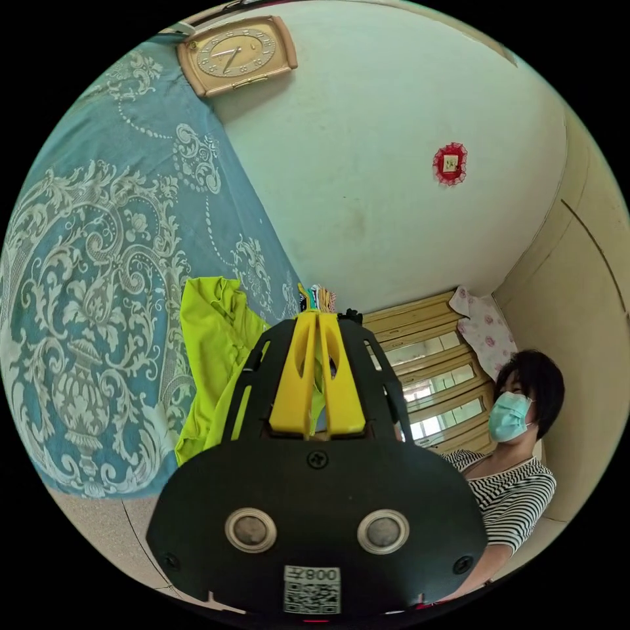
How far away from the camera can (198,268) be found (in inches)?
17.17

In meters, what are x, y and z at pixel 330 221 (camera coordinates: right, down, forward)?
(0.109, -0.761, 1.307)

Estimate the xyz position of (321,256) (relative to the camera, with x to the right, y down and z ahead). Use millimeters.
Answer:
(45, -576, 1626)

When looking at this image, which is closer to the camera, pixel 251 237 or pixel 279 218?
pixel 251 237

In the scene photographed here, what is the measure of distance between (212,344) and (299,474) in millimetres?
418

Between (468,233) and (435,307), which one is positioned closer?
(468,233)

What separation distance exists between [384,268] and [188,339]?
6.417ft

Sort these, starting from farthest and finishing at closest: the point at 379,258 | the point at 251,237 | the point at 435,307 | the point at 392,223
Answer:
1. the point at 435,307
2. the point at 379,258
3. the point at 392,223
4. the point at 251,237

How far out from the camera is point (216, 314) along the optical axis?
1.389 ft

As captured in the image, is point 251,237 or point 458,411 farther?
point 458,411

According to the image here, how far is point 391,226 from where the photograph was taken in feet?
4.588

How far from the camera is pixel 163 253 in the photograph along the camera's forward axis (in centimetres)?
31.4

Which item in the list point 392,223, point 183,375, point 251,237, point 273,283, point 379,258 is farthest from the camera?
point 379,258

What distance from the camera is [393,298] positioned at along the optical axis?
2.464 metres

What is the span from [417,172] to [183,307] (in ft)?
5.199

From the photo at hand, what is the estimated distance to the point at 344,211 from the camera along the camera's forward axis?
1.240m

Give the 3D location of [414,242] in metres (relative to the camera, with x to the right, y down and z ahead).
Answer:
(0.974, -0.770, 1.588)

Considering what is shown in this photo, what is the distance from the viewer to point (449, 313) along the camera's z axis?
2.314 m

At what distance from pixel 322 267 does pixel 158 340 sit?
5.326 feet

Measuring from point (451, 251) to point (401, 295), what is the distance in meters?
0.920

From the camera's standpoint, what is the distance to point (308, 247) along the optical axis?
1508mm

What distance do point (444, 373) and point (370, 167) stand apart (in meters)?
2.476

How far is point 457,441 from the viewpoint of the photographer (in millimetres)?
1631
